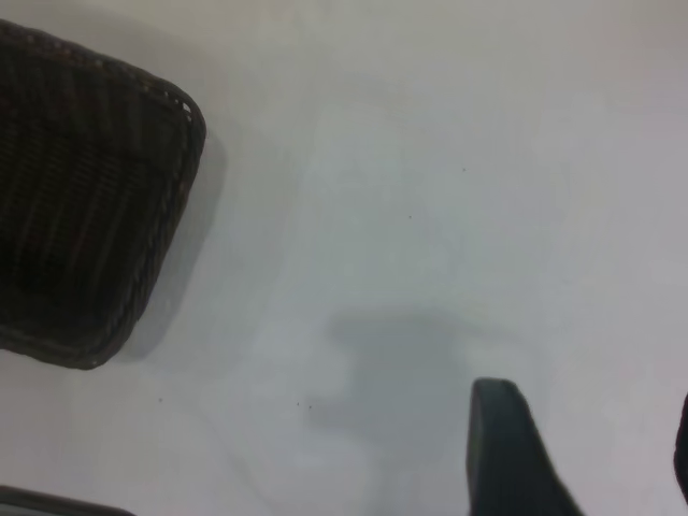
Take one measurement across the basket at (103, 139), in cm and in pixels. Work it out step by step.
True size ≈ 20.0 cm
Edges: (102, 56), (102, 363)
Size in pixels = 363 - 56 = 307 px
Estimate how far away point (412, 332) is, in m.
0.526
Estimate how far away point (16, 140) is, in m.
0.509
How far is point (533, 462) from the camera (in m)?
0.096
